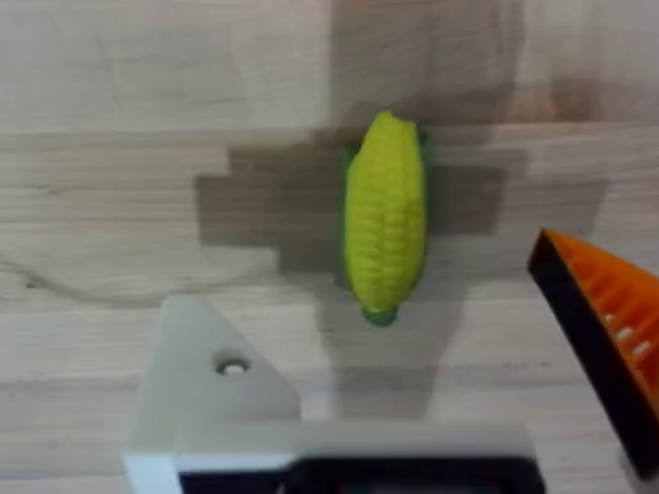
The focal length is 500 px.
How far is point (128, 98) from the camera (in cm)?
20.0
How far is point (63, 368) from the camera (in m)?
0.255
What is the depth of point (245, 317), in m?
0.245
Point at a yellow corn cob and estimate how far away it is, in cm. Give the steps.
Position in the image: (385, 225)
Edge pixels: (381, 326), (389, 112)
Apparent span = sqrt((389 - 381)^2 + (326 - 112)^2) = 214 px
Real span ≈ 9.2 cm
Distance from the camera = focal length * real span / apparent span = 500 * 9.2 / 214 = 21.5 cm
